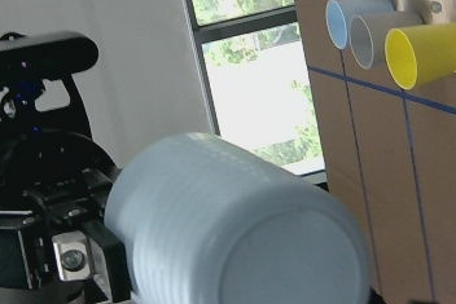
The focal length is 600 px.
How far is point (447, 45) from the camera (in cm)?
70.3
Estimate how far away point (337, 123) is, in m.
1.293
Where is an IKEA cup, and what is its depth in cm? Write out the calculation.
Location: (421, 52)
Endpoints: (427, 25), (435, 79)
Span in pixels = sqrt((435 - 427)**2 + (79 - 25)**2) = 55 px
Actual span ~ 6.5 cm
Distance = focal length * actual span / span in pixels = 600 * 6.5 / 55 = 70.9 cm
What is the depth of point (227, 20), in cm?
234.4
